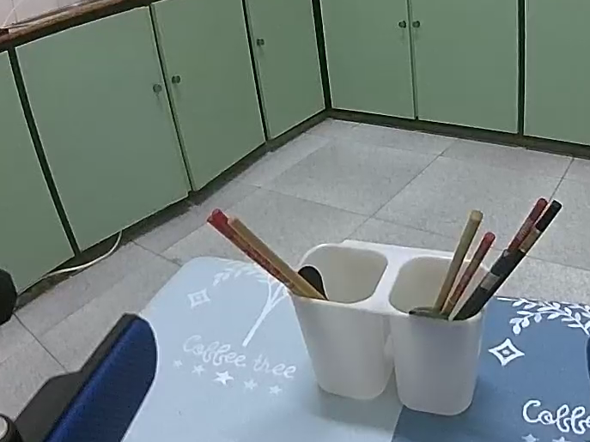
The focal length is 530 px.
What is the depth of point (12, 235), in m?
1.293
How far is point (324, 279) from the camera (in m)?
0.431
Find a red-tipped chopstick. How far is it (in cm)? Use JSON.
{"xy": [230, 227], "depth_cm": 33.6}
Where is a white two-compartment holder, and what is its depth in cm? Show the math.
Location: (363, 335)
Endpoints: (296, 312), (480, 339)
Apparent span = sqrt((480 - 296)^2 + (339 - 312)^2) = 186 px
Actual span ≈ 14.1 cm
Depth = focal length * actual span / apparent span = 530 * 14.1 / 186 = 40.2 cm
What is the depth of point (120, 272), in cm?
150.1
